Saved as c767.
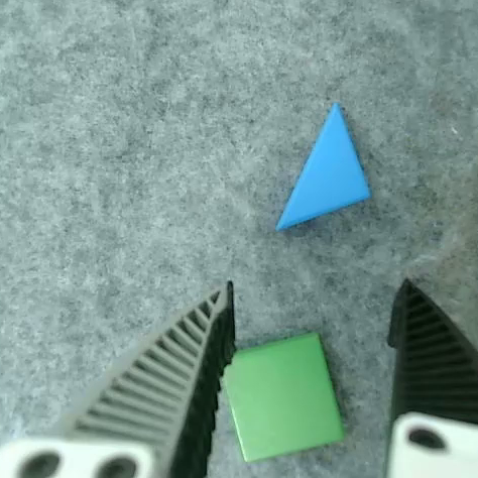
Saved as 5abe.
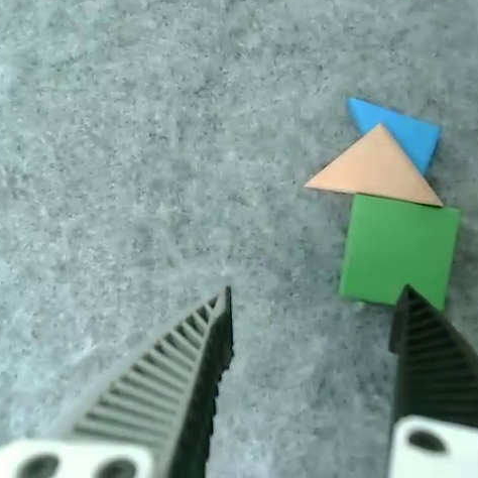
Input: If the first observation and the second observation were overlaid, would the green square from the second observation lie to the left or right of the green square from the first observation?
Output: right
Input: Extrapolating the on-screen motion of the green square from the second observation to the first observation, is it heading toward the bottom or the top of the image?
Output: the bottom
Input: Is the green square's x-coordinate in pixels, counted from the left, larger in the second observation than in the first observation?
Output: yes
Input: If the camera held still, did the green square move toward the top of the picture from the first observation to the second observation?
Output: yes
